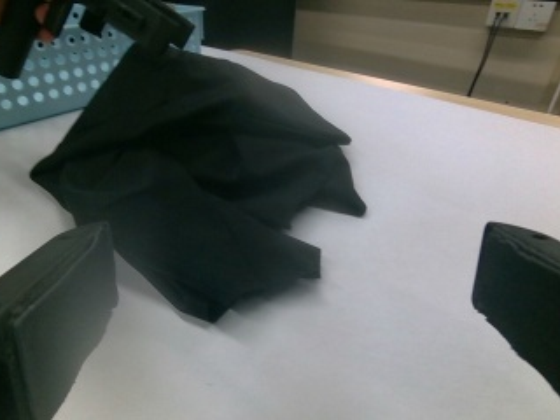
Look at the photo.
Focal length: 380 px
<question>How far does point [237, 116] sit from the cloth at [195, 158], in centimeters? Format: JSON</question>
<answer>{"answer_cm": 4.1}</answer>
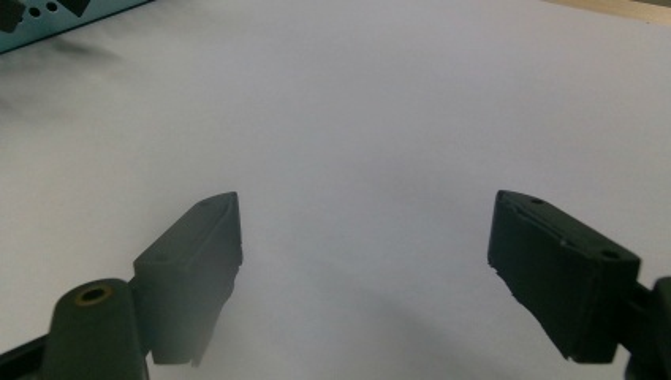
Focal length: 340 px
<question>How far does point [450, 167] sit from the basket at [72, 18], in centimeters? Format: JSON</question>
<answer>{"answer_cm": 38.2}</answer>
